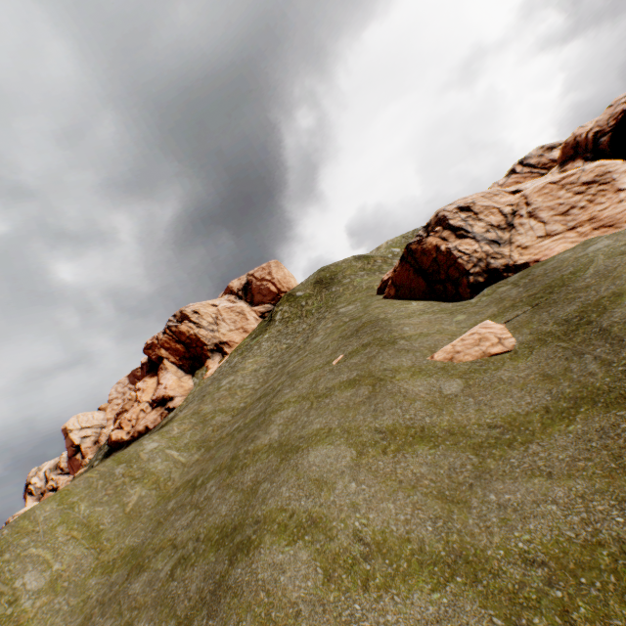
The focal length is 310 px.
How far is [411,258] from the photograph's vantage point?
23.2 meters

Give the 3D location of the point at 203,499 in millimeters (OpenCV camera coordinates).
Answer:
(-4260, 7279, 12227)

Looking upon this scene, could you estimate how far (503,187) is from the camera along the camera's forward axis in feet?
124

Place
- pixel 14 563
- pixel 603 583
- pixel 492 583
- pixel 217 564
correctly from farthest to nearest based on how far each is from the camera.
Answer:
pixel 14 563, pixel 217 564, pixel 492 583, pixel 603 583

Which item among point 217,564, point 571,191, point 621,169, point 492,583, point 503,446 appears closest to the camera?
point 492,583

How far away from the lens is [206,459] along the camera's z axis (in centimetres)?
1680

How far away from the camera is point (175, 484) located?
16.5 m

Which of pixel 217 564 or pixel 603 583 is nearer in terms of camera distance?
pixel 603 583

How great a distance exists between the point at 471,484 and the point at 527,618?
2524 mm

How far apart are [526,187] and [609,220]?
29.5 ft

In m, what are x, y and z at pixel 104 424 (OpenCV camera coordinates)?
(-33.78, 18.11, 50.62)

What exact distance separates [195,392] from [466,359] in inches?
1334

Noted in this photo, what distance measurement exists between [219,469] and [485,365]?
38.3ft

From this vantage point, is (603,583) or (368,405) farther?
(368,405)

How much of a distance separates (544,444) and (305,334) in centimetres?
2545

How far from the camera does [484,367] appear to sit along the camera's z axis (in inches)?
409

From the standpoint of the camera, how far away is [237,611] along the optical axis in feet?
20.8

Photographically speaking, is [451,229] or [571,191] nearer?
[571,191]

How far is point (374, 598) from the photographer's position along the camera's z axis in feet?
18.5

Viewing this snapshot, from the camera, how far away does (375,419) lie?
1037cm

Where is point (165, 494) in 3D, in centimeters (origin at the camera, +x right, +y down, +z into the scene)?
(-748, 922, 1591)

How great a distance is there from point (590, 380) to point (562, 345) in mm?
1891

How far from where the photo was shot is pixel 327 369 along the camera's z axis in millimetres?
16953
